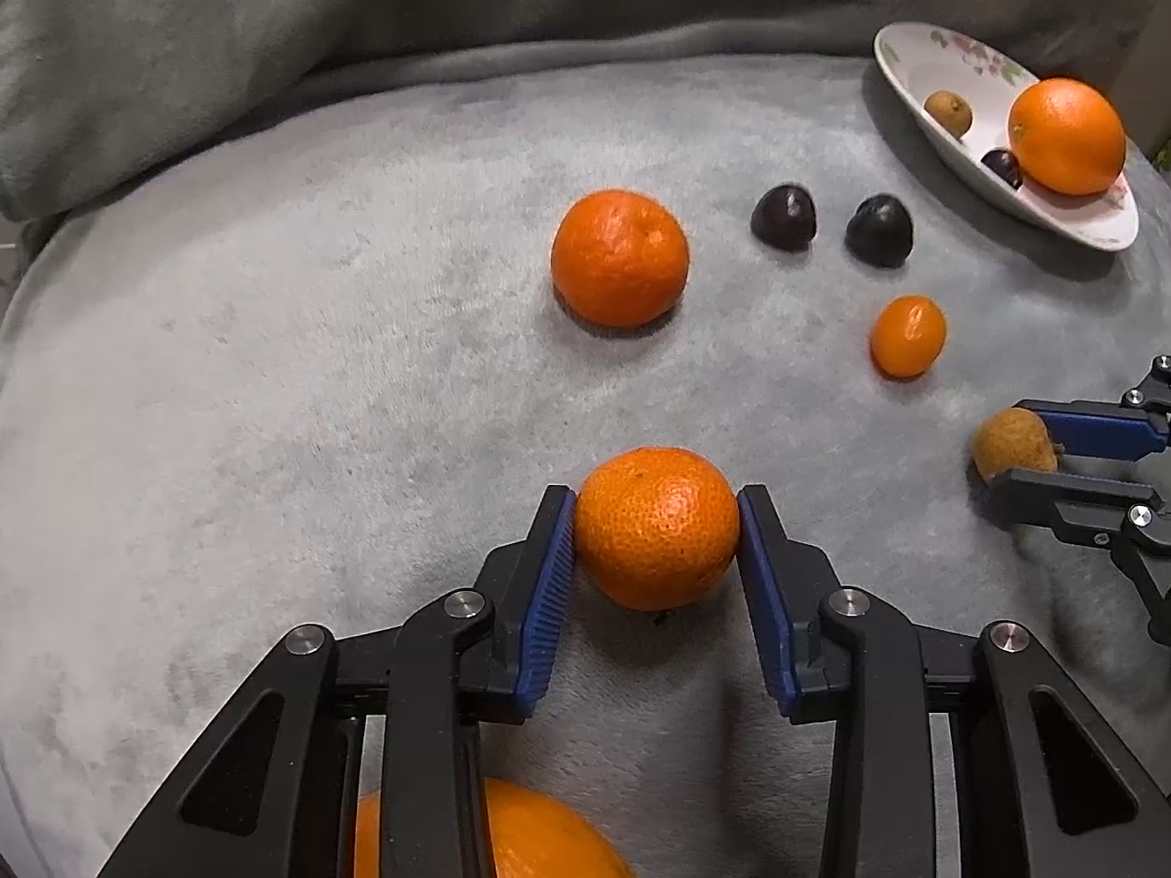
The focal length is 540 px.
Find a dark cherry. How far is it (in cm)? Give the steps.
Position in the image: (782, 218)
Opposite edges: (751, 217), (816, 217)
Span in the image = 816 − 751 = 65 px
True span ≈ 2.3 cm
Distance = focal length × true span / span in the image = 540 × 2.3 / 65 = 19.1 cm
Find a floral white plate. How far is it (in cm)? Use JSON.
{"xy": [920, 58], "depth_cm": 25.1}
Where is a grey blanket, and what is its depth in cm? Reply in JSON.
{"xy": [292, 377], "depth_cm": 13.9}
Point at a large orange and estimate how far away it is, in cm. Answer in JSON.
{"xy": [655, 517], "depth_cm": 10.3}
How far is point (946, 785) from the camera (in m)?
0.102
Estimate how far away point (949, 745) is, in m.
0.110
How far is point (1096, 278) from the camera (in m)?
0.211
